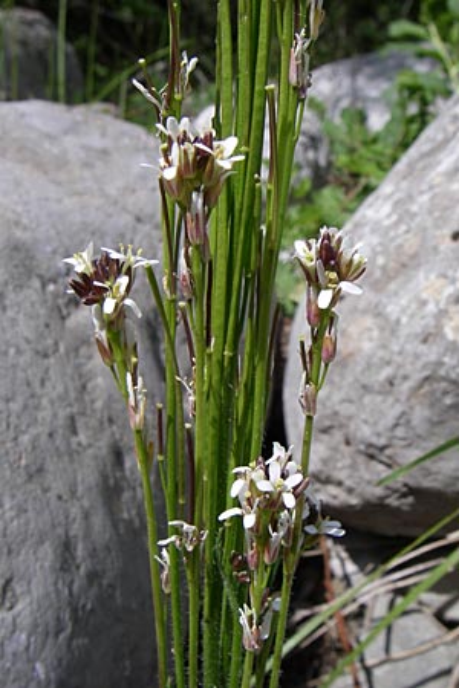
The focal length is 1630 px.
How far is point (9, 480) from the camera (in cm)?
52.1
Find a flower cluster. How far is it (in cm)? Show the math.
Position in the image: (271, 529)
Edge pixels: (250, 650), (285, 450)
Size in pixels = √((285 − 250)² + (650 − 450)²) = 203 px
True size ≈ 4.9 cm
Distance = focal length × true size / size in pixels = 1630 × 4.9 / 203 = 39.3 cm
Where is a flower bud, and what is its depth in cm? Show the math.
Position in the image: (308, 396)
Edge pixels: (305, 373), (309, 415)
Size in pixels = √((309 − 305)² + (415 − 373)²) = 42 px
True size ≈ 1.0 cm
Distance = focal length × true size / size in pixels = 1630 × 1.0 / 42 = 38.8 cm
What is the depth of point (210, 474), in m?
0.426
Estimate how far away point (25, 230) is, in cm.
60.0
